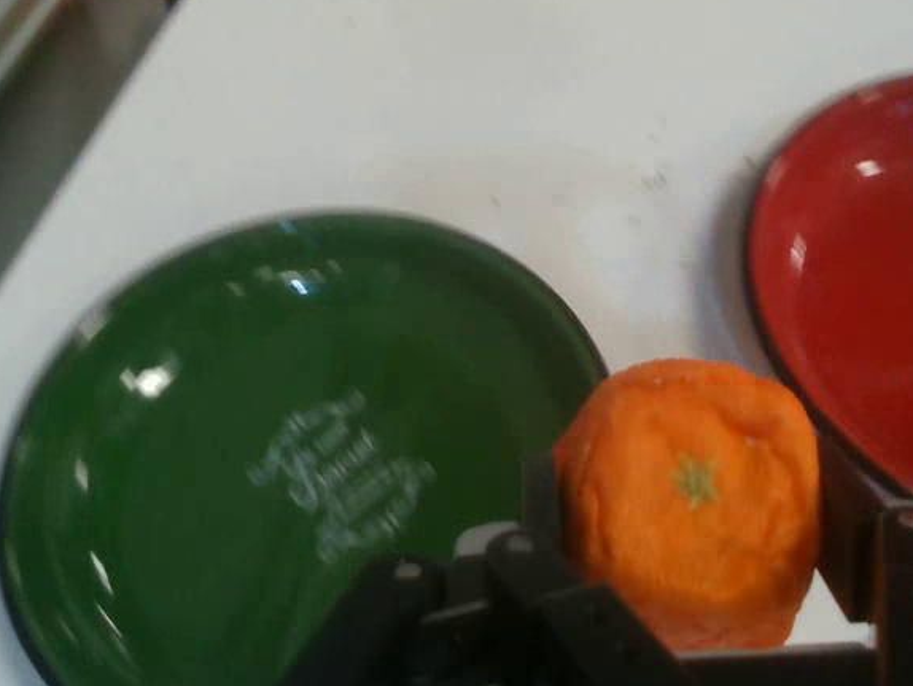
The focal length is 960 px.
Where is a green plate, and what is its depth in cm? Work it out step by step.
Position in the image: (183, 478)
Opposite edges: (16, 628), (511, 260)
Apparent span = √((511 - 16)² + (628 - 260)²) = 617 px
Physical span ≈ 22.2 cm
Depth = focal length × physical span / apparent span = 960 × 22.2 / 617 = 34.5 cm
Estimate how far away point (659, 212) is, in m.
0.453
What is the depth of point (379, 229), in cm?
40.8
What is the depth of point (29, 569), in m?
0.332
